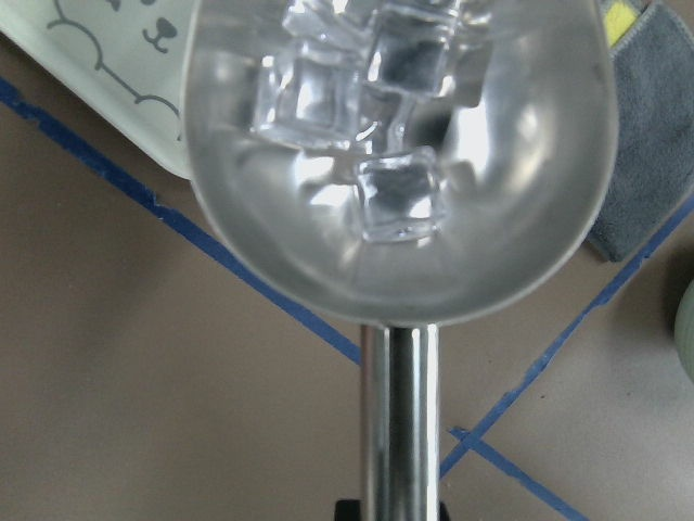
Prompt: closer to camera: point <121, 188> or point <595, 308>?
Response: Point <121, 188>.

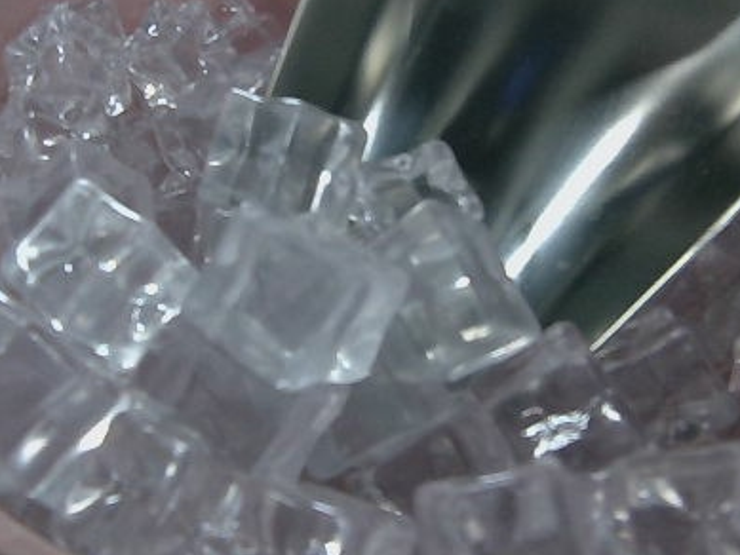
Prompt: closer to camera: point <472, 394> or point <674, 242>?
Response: Point <472, 394>.

